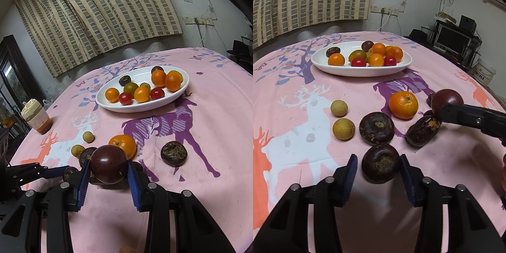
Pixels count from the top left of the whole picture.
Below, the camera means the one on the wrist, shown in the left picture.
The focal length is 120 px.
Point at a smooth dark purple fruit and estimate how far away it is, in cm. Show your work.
Location: (108, 164)
Endpoints: (89, 163), (127, 165)
Span in the image = √((127 - 89)² + (165 - 163)²) = 38 px
Physical span ≈ 3.7 cm
Distance = focal length · physical span / span in the image = 120 · 3.7 / 38 = 11.7 cm
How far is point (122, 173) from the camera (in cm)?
11.2
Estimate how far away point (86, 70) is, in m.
1.150
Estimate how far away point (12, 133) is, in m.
2.438
